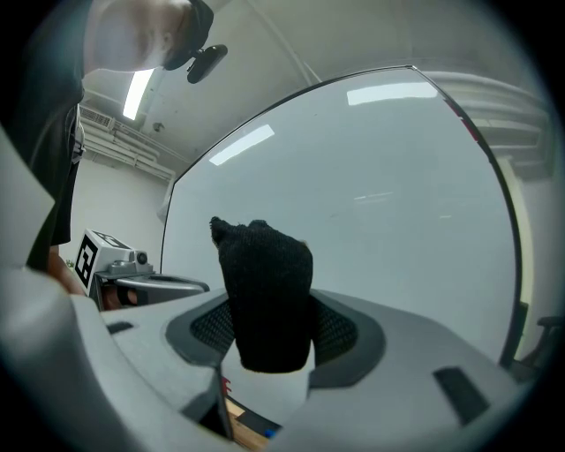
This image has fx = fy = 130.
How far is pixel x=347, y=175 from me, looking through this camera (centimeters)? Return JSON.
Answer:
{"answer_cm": 22.9}
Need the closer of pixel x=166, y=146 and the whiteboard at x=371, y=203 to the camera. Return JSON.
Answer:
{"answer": "whiteboard at x=371, y=203"}
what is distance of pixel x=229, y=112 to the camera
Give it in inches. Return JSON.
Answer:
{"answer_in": 72.1}
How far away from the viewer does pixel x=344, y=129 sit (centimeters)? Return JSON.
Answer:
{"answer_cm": 24.7}
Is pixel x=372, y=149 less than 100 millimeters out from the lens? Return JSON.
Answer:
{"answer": false}
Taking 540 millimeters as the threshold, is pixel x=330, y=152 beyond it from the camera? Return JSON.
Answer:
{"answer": false}
